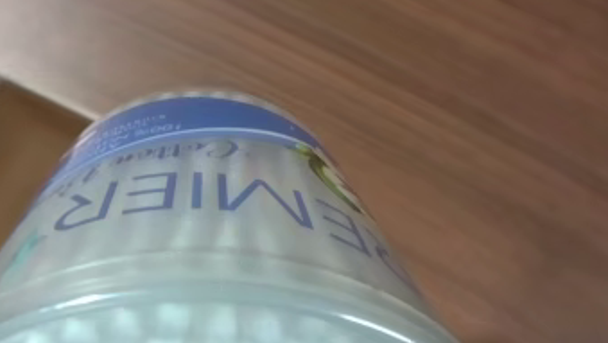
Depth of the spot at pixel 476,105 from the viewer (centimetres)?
42.6 centimeters
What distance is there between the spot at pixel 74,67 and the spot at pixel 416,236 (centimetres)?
26.2 centimeters
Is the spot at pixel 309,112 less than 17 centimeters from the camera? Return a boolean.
false
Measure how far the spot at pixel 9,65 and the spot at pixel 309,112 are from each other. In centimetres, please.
21.5 centimeters
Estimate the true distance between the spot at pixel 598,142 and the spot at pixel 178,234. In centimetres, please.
42.0 centimeters
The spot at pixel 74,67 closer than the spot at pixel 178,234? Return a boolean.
false
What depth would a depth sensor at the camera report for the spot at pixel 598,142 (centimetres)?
43.1 centimeters
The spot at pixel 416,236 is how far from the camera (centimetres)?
40.0 centimeters
